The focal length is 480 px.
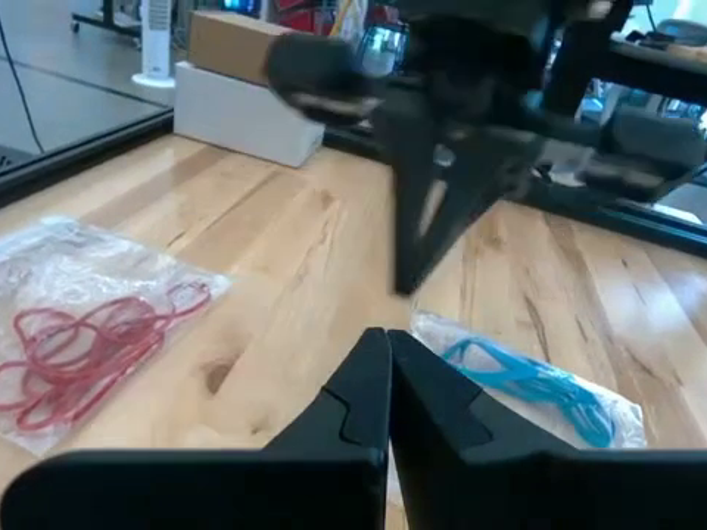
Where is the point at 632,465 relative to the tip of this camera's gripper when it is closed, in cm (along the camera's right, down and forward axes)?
(1.3, -0.5, -7.4)

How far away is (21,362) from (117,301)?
6.7cm

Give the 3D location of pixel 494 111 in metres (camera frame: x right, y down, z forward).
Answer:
(0.059, -0.064, 0.201)

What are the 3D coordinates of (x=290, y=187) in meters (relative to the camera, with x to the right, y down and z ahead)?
(-0.066, -0.082, 0.505)

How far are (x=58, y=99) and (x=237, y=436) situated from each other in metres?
3.085

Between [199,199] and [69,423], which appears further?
[199,199]

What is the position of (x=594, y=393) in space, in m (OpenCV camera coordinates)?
(0.158, 0.085, 0.315)

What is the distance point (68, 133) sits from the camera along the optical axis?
2.302m

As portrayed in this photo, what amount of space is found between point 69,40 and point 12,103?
146.7 cm

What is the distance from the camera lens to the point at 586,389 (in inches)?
12.49

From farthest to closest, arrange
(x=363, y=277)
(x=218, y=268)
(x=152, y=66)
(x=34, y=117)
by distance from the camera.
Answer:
(x=152, y=66) > (x=34, y=117) > (x=363, y=277) > (x=218, y=268)

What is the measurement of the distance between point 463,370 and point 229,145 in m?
0.381

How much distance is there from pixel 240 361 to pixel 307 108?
150 millimetres

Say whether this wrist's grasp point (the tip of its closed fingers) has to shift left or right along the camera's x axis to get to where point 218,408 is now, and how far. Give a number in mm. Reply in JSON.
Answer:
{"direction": "left", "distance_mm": 79}

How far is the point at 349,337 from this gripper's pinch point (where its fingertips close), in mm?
217

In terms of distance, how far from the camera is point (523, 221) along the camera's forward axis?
0.572 meters

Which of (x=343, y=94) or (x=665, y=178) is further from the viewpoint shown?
(x=343, y=94)

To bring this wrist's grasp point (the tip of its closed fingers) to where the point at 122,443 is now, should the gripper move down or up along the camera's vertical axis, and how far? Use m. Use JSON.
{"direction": "down", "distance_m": 0.064}

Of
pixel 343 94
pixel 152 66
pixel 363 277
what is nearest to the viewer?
pixel 343 94

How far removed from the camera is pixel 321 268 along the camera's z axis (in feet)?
1.273

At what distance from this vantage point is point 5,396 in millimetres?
225

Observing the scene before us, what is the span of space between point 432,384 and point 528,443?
0.020 metres

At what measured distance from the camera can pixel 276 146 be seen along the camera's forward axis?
0.540m

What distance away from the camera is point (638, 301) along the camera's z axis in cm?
46.6

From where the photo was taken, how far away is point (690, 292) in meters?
0.507

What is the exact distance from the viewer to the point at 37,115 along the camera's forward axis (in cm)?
239.9

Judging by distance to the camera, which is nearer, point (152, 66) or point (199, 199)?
point (199, 199)
